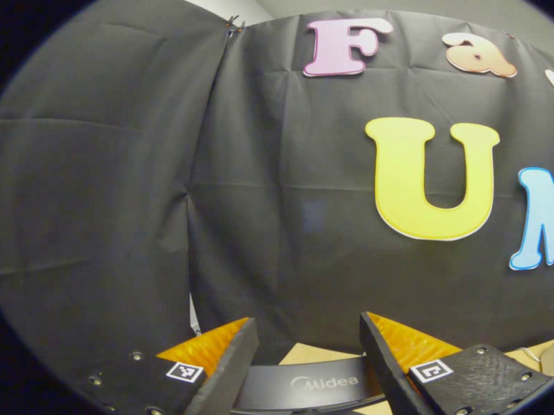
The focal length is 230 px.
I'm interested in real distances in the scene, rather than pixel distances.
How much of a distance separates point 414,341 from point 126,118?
2.563 feet

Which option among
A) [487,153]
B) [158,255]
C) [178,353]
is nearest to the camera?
[178,353]

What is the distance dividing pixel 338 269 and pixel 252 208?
30.2cm

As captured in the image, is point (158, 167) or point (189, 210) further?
point (189, 210)

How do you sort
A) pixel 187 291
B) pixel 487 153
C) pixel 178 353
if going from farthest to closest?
1. pixel 187 291
2. pixel 487 153
3. pixel 178 353

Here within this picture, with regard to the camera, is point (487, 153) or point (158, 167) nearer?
point (487, 153)

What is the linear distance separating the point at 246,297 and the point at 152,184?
1.631ft

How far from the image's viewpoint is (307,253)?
1.904ft

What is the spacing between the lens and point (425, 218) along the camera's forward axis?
17.36 inches

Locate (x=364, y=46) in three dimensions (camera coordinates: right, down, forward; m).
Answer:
(0.254, -0.593, 0.511)

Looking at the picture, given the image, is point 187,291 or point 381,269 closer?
point 381,269

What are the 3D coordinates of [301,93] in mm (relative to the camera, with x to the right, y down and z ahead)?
(62, -390, 599)

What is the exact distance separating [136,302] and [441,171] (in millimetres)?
942

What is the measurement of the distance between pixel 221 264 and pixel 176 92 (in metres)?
0.676

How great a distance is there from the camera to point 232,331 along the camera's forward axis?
12.9cm

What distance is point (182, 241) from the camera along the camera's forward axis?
0.682 metres

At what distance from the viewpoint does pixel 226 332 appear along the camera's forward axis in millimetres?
127

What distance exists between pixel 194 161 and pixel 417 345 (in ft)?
2.560

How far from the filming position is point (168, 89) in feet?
1.997

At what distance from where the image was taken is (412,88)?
1.501 ft

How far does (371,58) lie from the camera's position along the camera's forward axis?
0.506m

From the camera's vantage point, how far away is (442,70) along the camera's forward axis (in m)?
0.409

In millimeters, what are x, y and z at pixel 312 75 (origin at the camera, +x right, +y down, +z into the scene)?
(92, -464, 585)
